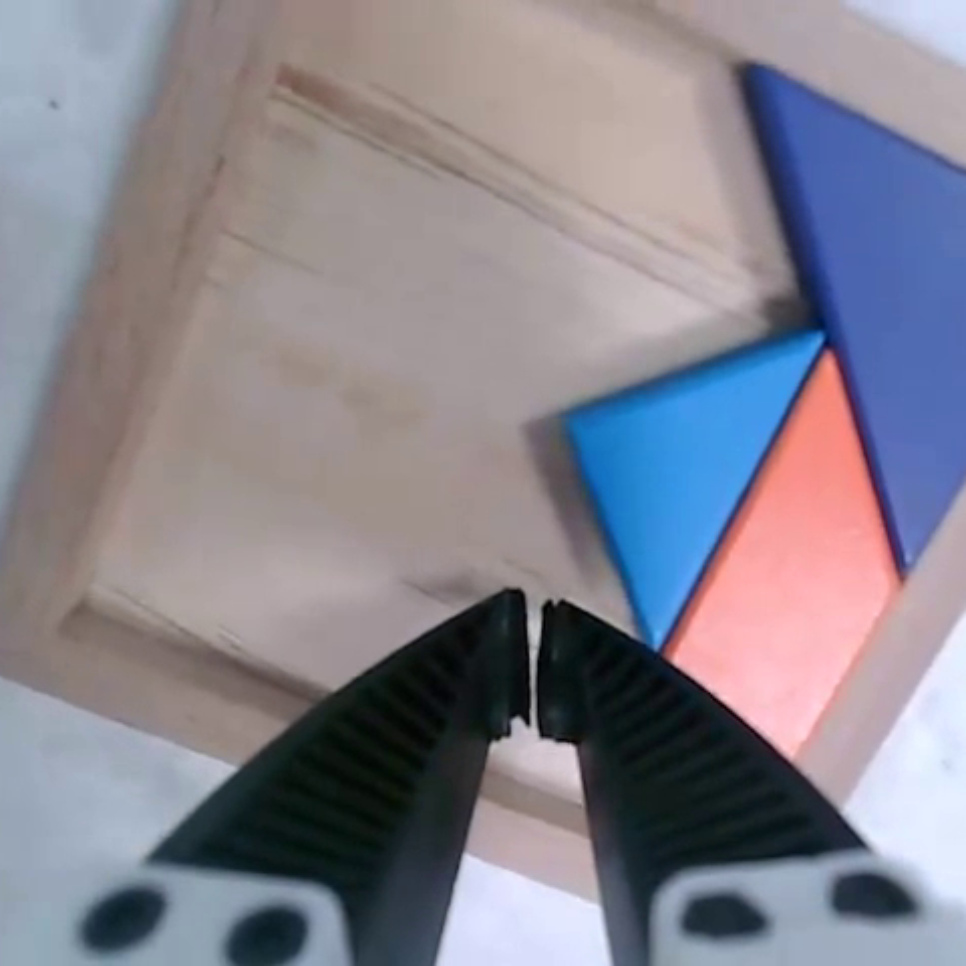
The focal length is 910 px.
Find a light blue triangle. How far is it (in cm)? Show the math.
Location: (679, 453)
Endpoints: (582, 408), (744, 494)
Size in pixels = √((744 − 582)² + (494 − 408)²) = 183 px
Physical size ≈ 2.3 cm
Depth = focal length × physical size ÷ size in pixels = 910 × 2.3 ÷ 183 = 11.4 cm
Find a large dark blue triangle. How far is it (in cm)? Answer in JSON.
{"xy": [934, 323], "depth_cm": 11.0}
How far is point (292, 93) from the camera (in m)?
0.11
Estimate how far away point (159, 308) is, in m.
0.12
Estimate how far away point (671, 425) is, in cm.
11.3
